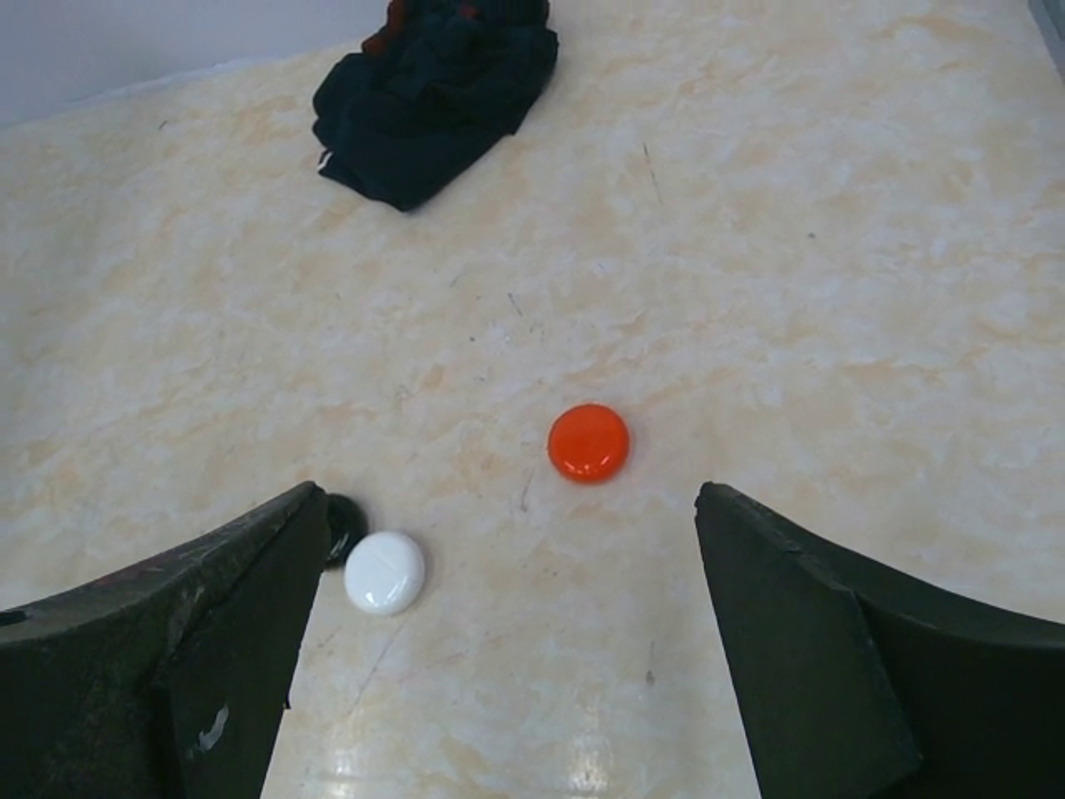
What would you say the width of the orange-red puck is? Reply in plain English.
Probably around 0.047 m.
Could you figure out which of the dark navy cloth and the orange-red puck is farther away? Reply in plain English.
It would be the dark navy cloth.
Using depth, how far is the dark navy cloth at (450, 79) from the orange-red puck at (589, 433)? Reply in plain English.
It comes to 0.322 m.
